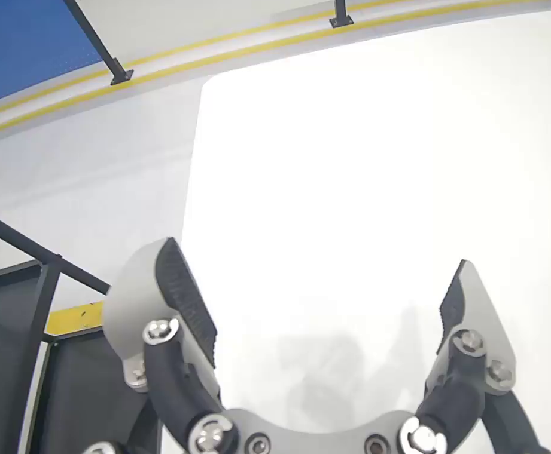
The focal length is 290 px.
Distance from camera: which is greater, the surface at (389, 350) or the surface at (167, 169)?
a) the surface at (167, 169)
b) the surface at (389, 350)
a

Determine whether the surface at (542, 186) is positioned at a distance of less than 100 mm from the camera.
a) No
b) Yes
a

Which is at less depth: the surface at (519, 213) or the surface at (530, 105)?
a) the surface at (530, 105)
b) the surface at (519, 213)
b

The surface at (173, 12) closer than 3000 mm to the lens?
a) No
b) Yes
b

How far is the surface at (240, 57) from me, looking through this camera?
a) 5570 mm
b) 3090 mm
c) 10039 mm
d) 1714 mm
d

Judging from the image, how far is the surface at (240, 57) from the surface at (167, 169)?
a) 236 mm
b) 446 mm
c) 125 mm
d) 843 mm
d

